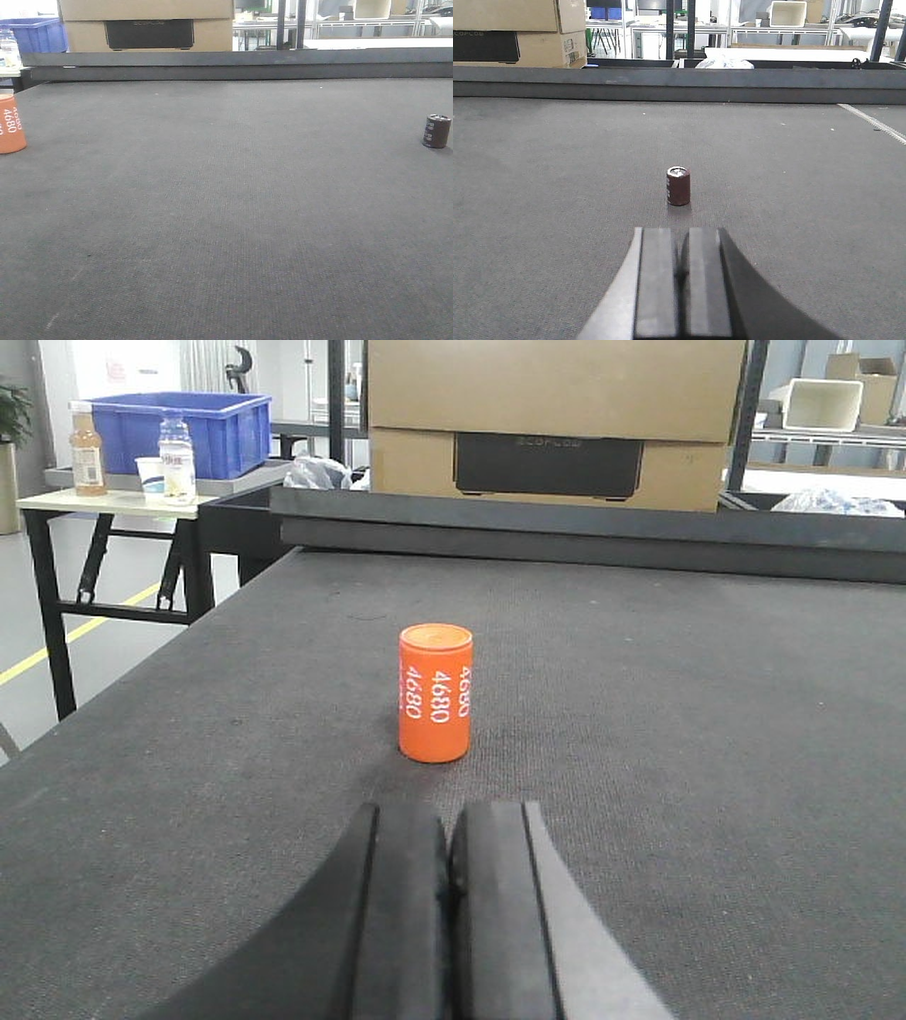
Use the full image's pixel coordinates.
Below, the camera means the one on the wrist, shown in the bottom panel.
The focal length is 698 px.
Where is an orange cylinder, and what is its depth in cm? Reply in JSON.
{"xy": [435, 693], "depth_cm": 42.3}
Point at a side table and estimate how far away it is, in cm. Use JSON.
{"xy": [99, 503], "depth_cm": 143.8}
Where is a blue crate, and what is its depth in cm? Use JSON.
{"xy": [224, 439], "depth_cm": 153.1}
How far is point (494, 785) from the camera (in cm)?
42.2
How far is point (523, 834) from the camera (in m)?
0.099
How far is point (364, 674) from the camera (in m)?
0.571
